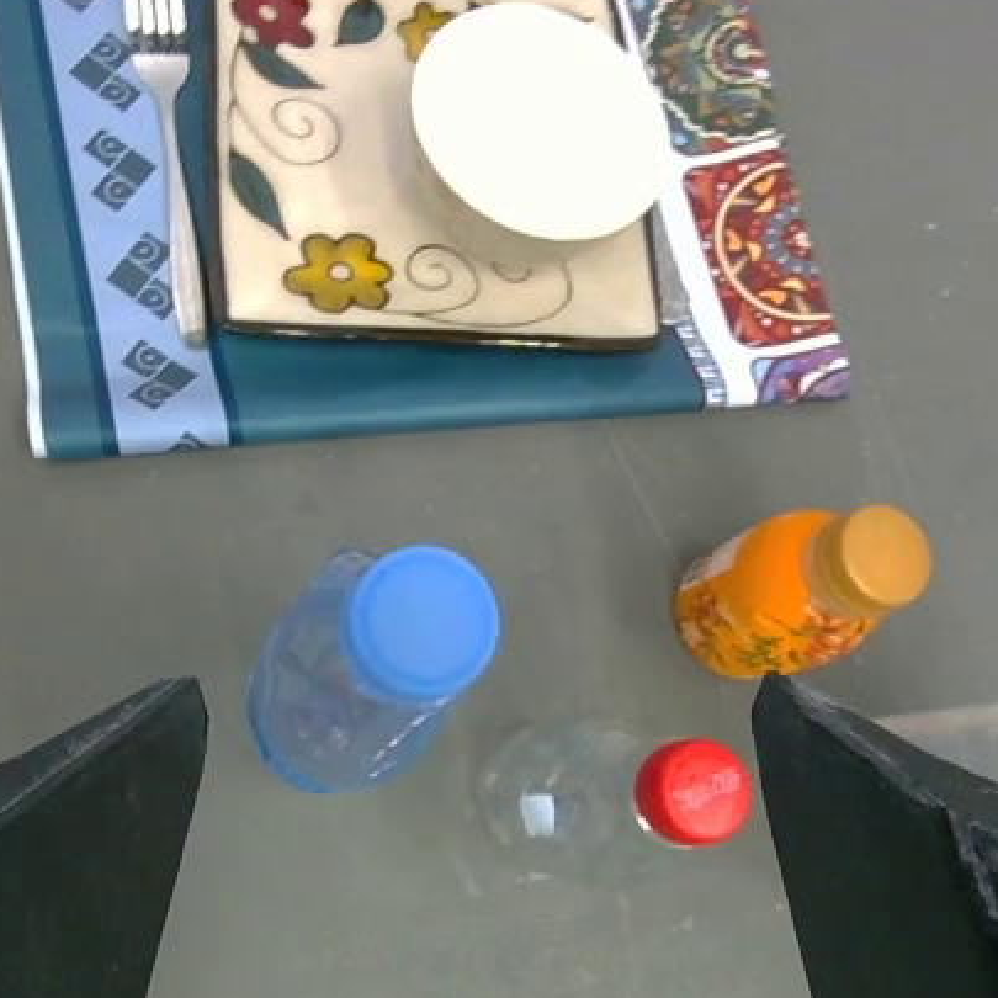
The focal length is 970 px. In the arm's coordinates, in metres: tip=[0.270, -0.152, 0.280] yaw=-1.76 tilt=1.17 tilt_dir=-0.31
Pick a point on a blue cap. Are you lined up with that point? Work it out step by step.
Blue cap: at (420, 636)
Spot straight below the gripper: (360, 768)
Gap right in the image ≈ 0.000 m
Gap up in the image ≈ 0.019 m
Image right, in the arm's axes = (cos(yaw), sin(yaw)) = (cos(-1.76), sin(-1.76)) = (-0.188, -0.982)
Image up, in the arm's axes = (-sin(yaw), cos(yaw)) = (0.982, -0.188)
Move = gap right · image right + gap up · image up = 0.000 · (-0.188, -0.982) + 0.019 · (0.982, -0.188) = (0.019, -0.004) m
Goal = tip + move = (0.270, -0.152) + (0.019, -0.004) = (0.289, -0.156) m
Distance to move = √(0.019² + (-0.004)²) = 0.019 m
Lined up (within 0.02 m)? 0.019 < 0.02, so yes
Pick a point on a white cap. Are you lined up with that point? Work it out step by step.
White cap: at (535, 119)
Spot straight below the gripper: (360, 768)
Gap right in the image ≈ 0.075 m
Gap up in the image ≈ 0.280 m
Image right, in the arm's axes = (cos(yaw), sin(yaw)) = (cos(-1.76), sin(-1.76)) = (-0.188, -0.982)
Image up, in the arm's axes = (-sin(yaw), cos(yaw)) = (0.982, -0.188)
Move = gap right · image right + gap up · image up = 0.075 · (-0.188, -0.982) + 0.280 · (0.982, -0.188) = (0.261, -0.126) m
Goal = tip + move = (0.270, -0.152) + (0.261, -0.126) = (0.531, -0.278) m
Distance to move = √(0.261² + (-0.126)²) = 0.290 m
Lined up (within 0.02 m)? 0.290 ≥ 0.02, so no
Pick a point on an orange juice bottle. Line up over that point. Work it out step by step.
Orange juice bottle: at (792, 595)
Spot straight below the gripper: (360, 768)
Gap right in the image ≈ 0.175 m
Gap up in the image ≈ 0.074 m
Image right, in the arm's axes = (cos(yaw), sin(yaw)) = (cos(-1.76), sin(-1.76)) = (-0.188, -0.982)
Image up, in the arm's axes = (-sin(yaw), cos(yaw)) = (0.982, -0.188)
Move = gap right · image right + gap up · image up = 0.175 · (-0.188, -0.982) + 0.074 · (0.982, -0.188) = (0.040, -0.186) m
Goal = tip + move = (0.270, -0.152) + (0.040, -0.186) = (0.310, -0.338) m
Distance to move = √(0.040² + (-0.186)²) = 0.190 m
Lined up before moving (within 0.02 m)? 0.190 ≥ 0.02, so no
